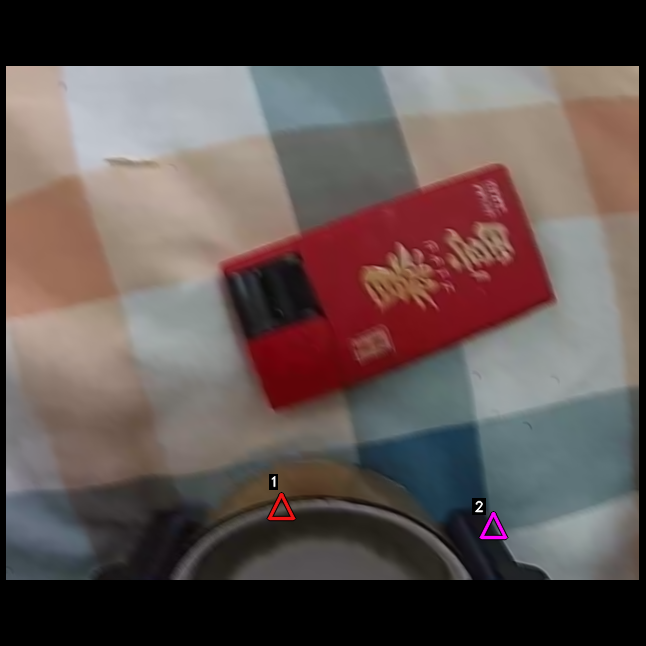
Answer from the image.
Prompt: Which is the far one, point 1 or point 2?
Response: Point 2 is further.

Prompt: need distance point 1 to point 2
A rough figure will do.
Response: 55mm or so.

